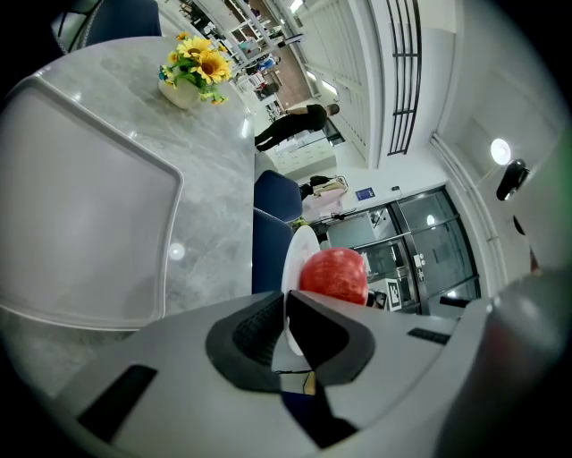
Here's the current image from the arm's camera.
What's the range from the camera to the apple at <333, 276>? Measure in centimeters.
11.4 centimeters or so.
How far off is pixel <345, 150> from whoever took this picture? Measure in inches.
Depth: 145.4 inches.
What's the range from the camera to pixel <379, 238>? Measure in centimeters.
The depth is 293.3 centimeters.
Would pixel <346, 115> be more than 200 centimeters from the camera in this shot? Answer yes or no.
yes
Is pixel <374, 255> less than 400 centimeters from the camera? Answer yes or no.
yes
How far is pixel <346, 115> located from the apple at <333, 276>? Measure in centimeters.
Somewhere around 496.4 centimeters.
